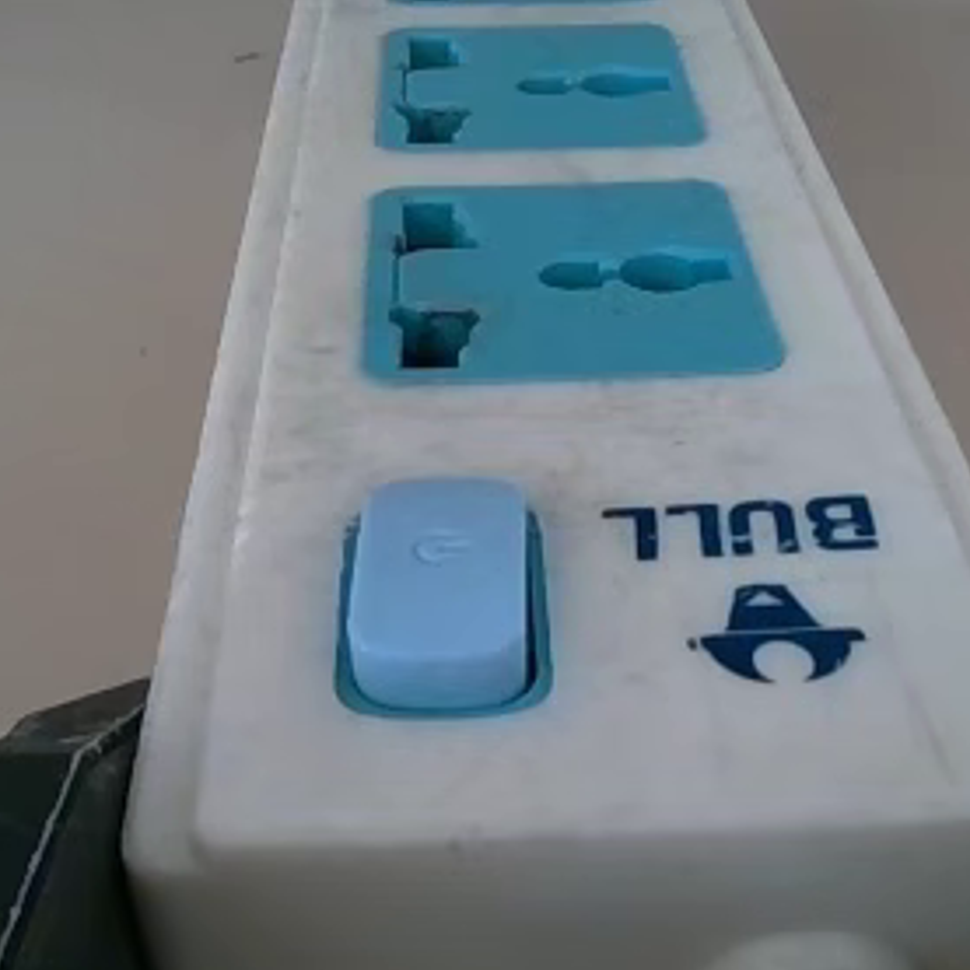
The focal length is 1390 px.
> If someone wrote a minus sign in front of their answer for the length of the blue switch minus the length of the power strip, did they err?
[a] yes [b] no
b
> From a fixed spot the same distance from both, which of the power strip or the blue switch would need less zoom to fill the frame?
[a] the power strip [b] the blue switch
a
